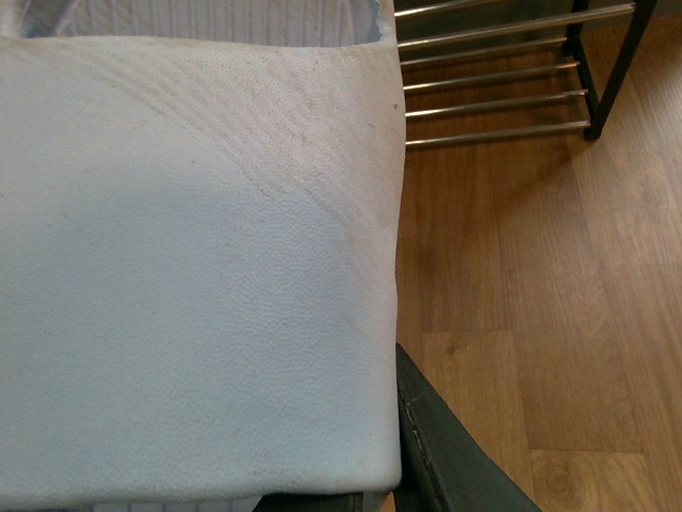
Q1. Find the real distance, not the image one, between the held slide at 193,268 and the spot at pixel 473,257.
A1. Approx. 20.3 inches

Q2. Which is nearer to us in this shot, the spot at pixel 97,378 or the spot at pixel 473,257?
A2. The spot at pixel 97,378

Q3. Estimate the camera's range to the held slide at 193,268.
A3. Approx. 2.5 inches

